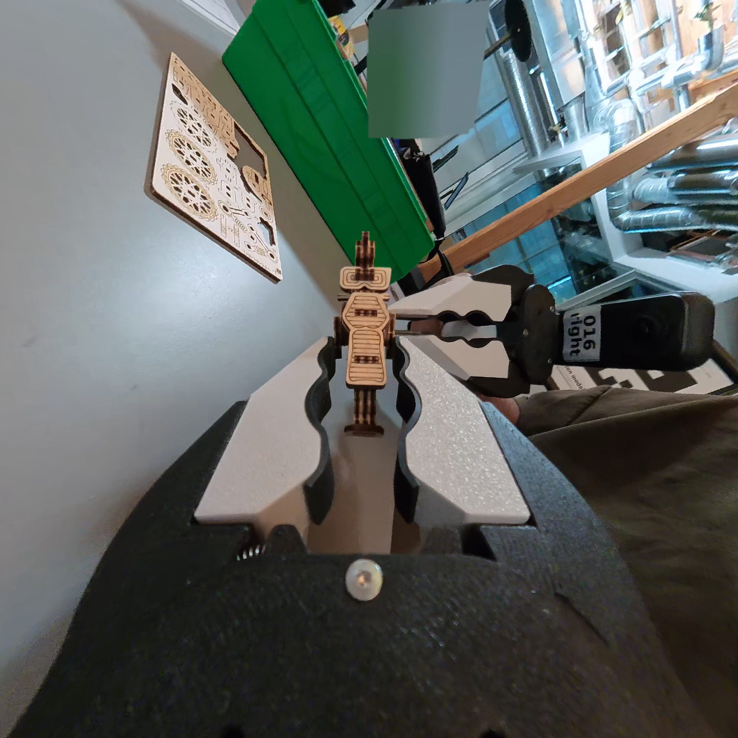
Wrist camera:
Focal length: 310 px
[INFO] the point at (627, 218) or the point at (91, 441) in front: The point at (91, 441)
[INFO] the point at (617, 135) camera range: 2.969 m
[INFO] camera proximity the point at (153, 145) vs the point at (715, 546): The point at (153, 145)
[INFO] real distance the point at (91, 441) to the point at (617, 135): 4.412 m
